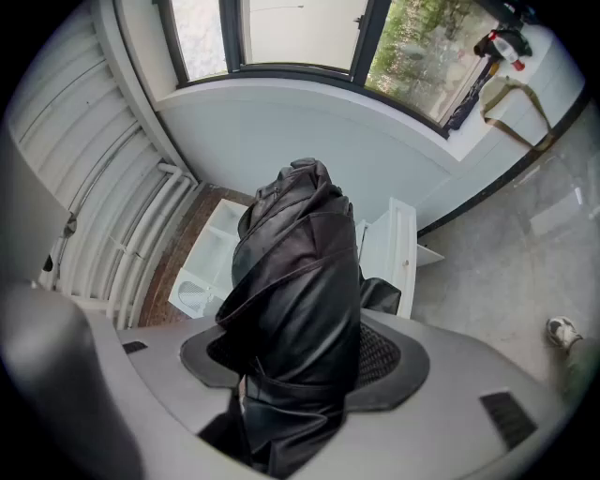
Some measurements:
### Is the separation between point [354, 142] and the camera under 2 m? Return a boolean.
True

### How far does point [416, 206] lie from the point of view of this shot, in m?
Around 0.908 m.

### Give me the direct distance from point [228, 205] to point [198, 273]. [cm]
Around 72.5 cm.

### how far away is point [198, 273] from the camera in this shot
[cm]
Around 117.5 cm.

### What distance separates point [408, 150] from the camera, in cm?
Around 60.5 cm.

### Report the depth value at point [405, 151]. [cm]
Around 61.7 cm.

